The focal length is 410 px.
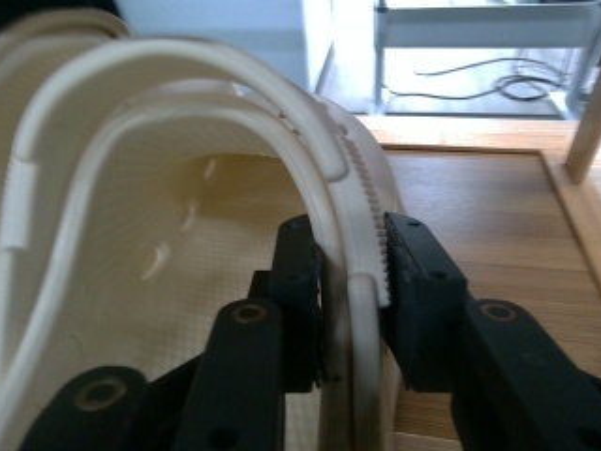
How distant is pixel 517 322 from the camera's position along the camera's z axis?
6.6 cm

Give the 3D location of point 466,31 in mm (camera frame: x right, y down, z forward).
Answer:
(512, -599, 1233)

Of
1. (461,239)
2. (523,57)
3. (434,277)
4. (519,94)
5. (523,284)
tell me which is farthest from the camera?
(523,57)

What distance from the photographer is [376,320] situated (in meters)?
0.082

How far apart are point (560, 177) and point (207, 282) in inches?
8.20

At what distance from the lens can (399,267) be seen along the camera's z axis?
0.271ft

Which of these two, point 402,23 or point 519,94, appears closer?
point 402,23

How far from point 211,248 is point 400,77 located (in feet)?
6.191

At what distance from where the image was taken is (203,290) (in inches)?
6.97

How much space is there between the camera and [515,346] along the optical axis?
6.0 centimetres

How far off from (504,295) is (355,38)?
6.130 feet

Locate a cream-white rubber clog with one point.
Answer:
(134, 233)

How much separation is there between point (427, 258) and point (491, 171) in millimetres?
197

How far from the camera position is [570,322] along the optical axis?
16.3 centimetres

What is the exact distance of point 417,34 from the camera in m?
1.272

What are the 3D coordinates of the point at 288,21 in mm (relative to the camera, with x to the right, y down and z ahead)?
(-43, -737, 1472)

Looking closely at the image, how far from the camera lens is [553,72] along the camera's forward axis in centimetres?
170.6

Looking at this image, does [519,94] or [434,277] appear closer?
[434,277]
